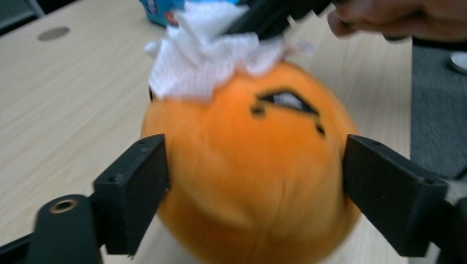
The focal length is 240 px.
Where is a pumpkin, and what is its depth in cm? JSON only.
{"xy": [257, 207], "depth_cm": 9.0}
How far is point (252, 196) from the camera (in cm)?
9.1
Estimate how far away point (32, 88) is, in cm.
28.9
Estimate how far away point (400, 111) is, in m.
0.219
